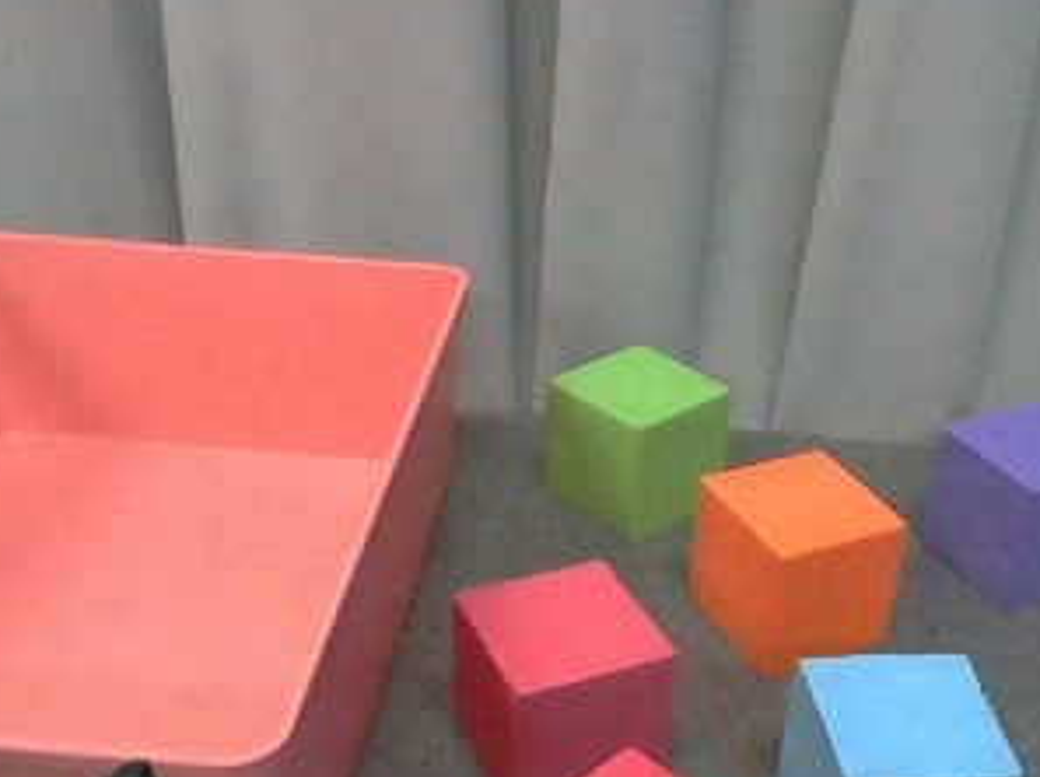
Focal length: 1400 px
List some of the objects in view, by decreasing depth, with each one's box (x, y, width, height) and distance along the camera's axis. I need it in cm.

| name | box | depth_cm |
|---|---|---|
| green cube | [546, 346, 182, 196] | 61.1 |
| orange cube | [690, 452, 217, 227] | 53.4 |

